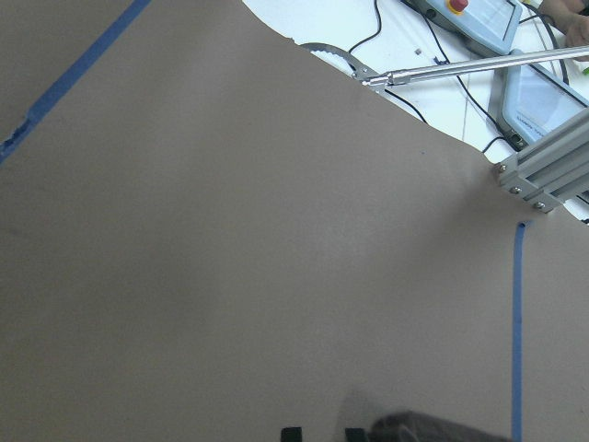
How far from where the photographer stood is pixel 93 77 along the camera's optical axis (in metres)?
0.297

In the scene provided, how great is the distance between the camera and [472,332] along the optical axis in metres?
0.343

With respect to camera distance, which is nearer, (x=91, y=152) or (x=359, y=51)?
(x=91, y=152)

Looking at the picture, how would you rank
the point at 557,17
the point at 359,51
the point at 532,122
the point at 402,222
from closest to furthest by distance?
the point at 402,222, the point at 359,51, the point at 532,122, the point at 557,17

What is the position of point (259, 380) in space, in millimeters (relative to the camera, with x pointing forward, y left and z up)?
(257, 21, -95)

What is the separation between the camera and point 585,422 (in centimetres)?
35.3

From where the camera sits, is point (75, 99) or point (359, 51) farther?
point (359, 51)

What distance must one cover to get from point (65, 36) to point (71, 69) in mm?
30

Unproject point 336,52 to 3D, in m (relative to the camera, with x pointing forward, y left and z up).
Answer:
(0.579, -0.056, 0.232)

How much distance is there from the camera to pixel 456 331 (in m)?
0.337

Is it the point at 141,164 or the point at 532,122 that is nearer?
the point at 141,164

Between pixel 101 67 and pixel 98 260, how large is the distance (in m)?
0.145

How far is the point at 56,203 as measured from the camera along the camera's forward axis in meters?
0.252

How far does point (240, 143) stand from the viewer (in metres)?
0.326

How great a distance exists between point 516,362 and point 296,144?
0.253 meters

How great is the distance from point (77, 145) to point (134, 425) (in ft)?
0.563

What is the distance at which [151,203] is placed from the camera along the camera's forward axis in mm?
277

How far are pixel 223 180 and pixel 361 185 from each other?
12.0cm

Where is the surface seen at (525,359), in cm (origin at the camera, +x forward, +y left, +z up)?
(35.4, -19.2, -11.3)

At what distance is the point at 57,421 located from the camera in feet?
0.685

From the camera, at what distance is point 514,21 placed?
80.0 centimetres

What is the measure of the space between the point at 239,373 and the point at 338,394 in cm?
6.7

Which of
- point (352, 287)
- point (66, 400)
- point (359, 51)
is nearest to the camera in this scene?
point (66, 400)
